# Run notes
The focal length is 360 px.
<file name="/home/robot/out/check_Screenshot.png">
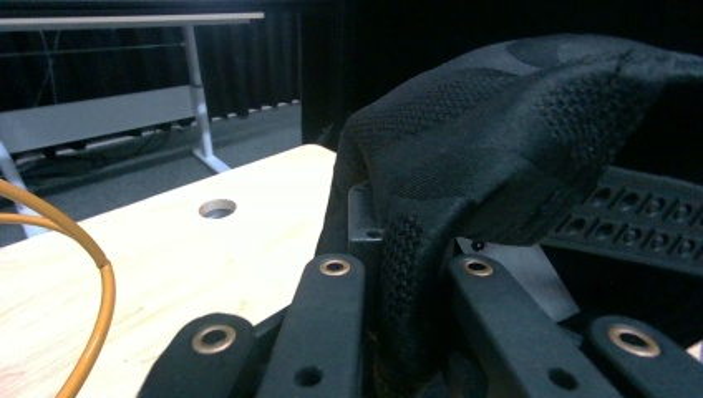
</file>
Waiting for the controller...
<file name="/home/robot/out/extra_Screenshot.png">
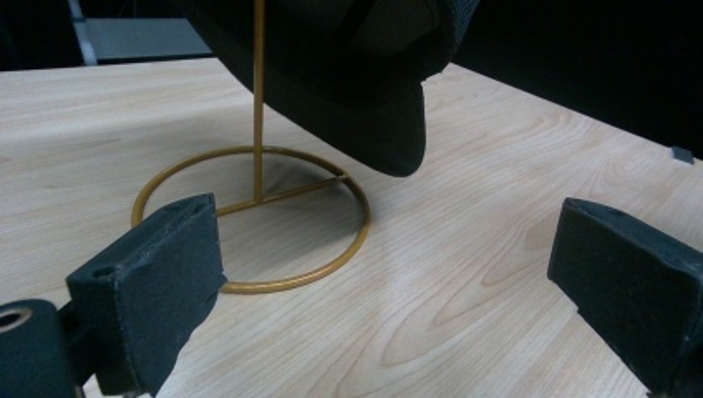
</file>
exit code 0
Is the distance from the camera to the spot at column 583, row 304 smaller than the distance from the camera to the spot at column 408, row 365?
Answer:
yes
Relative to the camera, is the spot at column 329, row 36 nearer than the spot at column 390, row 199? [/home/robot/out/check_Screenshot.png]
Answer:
no
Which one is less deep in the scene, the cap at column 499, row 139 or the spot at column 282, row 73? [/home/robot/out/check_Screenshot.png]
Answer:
the cap at column 499, row 139
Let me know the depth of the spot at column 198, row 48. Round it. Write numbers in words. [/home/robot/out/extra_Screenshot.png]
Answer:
one hundred sixty-six centimetres
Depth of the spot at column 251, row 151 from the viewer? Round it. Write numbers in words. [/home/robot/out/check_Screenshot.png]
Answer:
one hundred ninety-nine centimetres
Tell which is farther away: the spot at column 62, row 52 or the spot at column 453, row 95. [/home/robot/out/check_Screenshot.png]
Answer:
the spot at column 62, row 52
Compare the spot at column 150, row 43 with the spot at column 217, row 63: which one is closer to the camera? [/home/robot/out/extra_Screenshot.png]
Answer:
the spot at column 217, row 63
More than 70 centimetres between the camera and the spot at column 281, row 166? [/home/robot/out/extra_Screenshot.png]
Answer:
no
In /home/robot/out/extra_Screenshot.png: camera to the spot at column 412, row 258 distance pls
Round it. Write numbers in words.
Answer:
twenty-three centimetres
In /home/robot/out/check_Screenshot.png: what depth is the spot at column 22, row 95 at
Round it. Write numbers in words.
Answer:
one hundred fifty-three centimetres
